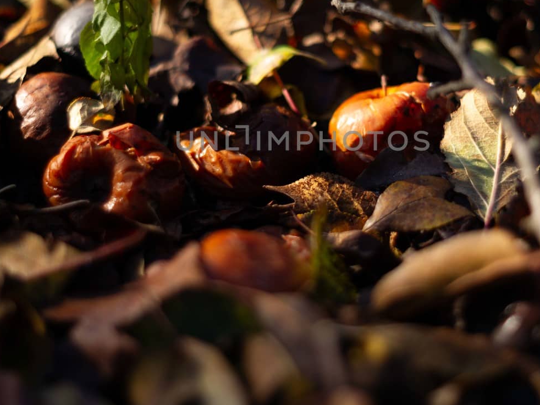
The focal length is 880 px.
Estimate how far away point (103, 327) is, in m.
0.23
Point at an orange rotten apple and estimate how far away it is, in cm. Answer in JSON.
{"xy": [117, 175], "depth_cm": 28.5}
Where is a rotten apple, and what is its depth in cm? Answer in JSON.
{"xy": [248, 153], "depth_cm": 30.8}
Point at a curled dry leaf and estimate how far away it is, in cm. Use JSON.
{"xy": [446, 362], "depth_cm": 21.8}
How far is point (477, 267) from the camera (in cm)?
23.5
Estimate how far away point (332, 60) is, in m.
0.35
